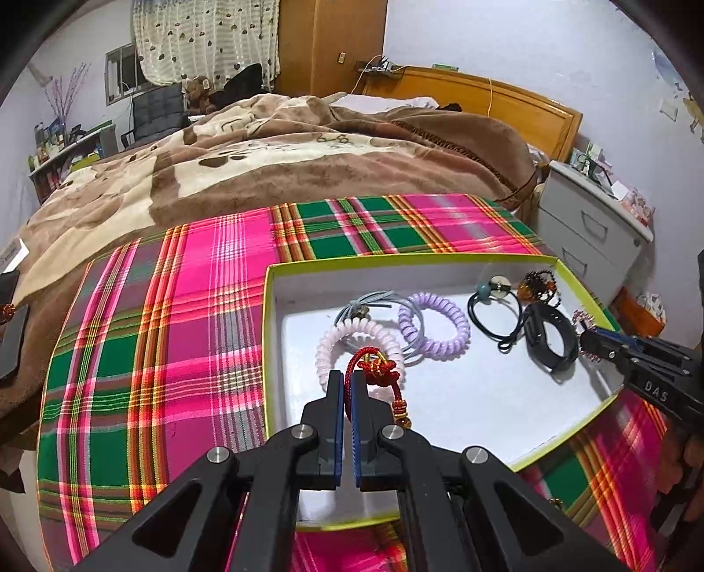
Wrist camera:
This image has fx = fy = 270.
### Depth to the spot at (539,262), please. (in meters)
~0.218m.

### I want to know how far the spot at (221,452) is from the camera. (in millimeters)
~60mm.

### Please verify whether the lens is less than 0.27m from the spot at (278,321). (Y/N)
Y.

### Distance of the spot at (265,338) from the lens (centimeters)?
~13.2cm.

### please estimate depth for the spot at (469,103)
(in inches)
~38.8in.

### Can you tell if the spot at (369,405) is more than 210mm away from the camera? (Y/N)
N.

